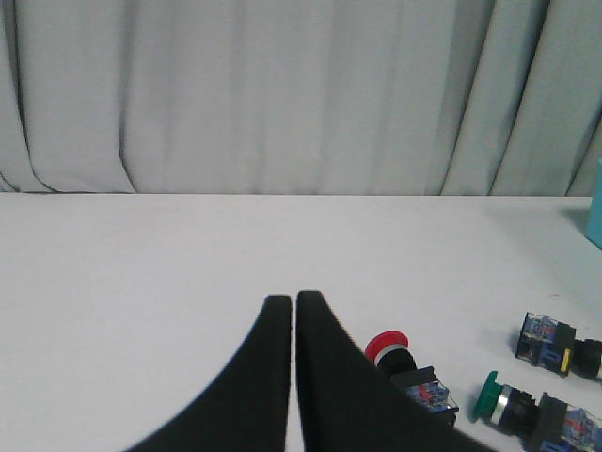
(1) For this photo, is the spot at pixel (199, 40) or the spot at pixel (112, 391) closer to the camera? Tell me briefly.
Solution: Closer: the spot at pixel (112, 391)
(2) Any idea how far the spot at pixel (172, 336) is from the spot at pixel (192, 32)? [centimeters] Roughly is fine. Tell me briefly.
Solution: Best guess: 36 cm.
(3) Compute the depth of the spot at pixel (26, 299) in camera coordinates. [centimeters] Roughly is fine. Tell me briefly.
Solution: Close to 45 cm.
